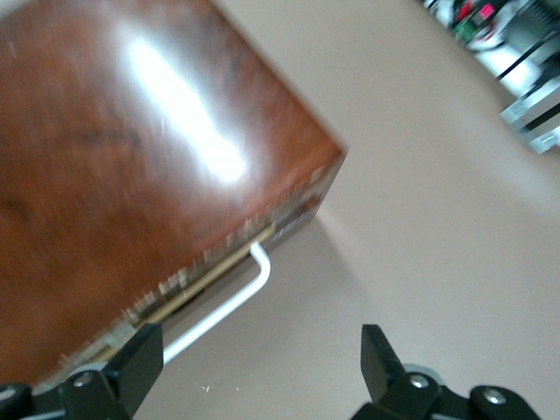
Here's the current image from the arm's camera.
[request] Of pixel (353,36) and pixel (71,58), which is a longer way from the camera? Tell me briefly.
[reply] Pixel (353,36), by depth.
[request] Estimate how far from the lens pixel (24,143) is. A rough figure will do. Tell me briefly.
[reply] Estimated at 0.24 m.
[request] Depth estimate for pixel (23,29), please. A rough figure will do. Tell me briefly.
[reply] Approximately 0.26 m.
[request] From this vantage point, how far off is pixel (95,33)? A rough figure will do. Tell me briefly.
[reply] 0.26 m from the camera.
